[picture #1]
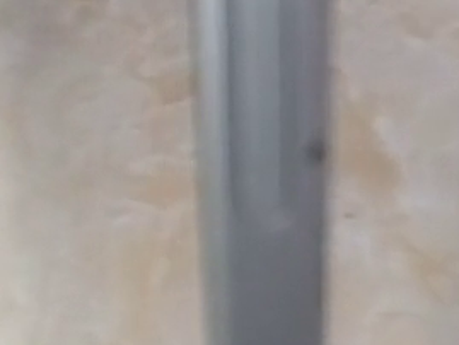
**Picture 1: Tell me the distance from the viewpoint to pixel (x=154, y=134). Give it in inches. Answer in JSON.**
{"estimate_in": 10.6}

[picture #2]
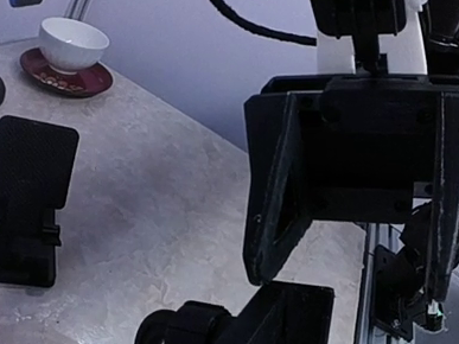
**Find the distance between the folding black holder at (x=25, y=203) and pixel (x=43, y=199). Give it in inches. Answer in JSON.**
{"estimate_in": 0.6}

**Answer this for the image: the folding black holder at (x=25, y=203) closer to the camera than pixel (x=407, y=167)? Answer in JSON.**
{"estimate": false}

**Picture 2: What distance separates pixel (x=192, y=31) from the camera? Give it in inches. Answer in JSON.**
{"estimate_in": 30.2}

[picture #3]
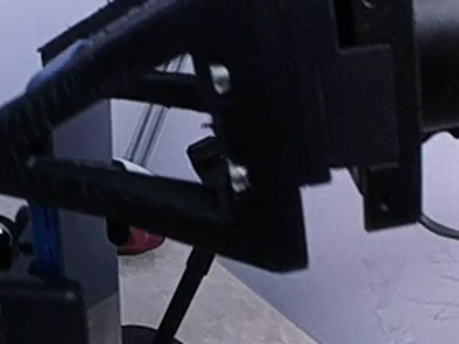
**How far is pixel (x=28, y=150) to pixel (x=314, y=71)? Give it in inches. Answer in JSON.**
{"estimate_in": 2.6}

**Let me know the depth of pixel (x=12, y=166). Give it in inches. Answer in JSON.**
{"estimate_in": 5.0}

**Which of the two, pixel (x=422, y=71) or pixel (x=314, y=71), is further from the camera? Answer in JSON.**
{"estimate": "pixel (x=422, y=71)"}

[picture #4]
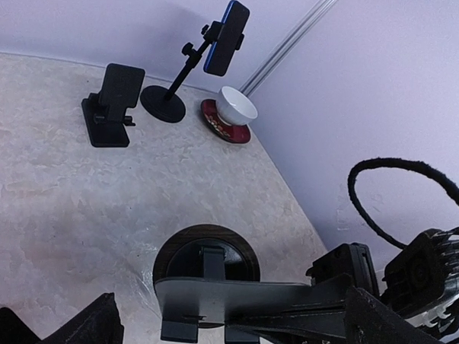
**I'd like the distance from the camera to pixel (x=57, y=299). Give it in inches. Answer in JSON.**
{"estimate_in": 9.0}

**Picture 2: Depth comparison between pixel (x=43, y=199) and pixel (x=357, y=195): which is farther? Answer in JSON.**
{"estimate": "pixel (x=43, y=199)"}

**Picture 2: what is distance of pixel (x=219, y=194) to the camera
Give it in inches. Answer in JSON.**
{"estimate_in": 22.7}

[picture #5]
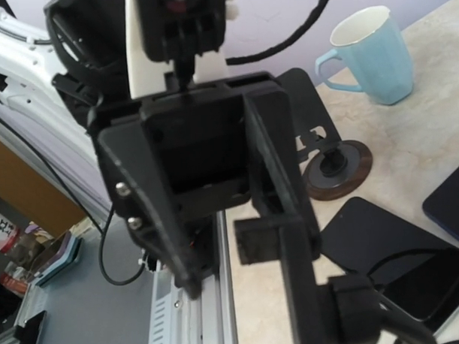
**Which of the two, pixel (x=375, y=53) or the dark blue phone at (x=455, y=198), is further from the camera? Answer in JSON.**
{"estimate": "pixel (x=375, y=53)"}

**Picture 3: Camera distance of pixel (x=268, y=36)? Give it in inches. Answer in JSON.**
{"estimate_in": 4.0}

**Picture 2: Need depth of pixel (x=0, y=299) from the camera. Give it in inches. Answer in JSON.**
{"estimate_in": 11.7}

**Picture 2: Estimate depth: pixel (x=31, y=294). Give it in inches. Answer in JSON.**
{"estimate_in": 12.5}

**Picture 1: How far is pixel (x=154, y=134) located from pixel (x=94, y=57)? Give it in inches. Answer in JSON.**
{"estimate_in": 1.8}

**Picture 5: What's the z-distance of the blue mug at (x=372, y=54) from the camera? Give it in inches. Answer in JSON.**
{"estimate_in": 16.7}

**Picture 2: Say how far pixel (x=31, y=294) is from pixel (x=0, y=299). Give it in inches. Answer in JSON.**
{"estimate_in": 1.1}

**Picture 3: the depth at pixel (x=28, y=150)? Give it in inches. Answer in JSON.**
{"estimate_in": 5.0}

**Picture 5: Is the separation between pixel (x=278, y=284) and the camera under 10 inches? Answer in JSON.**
{"estimate": false}

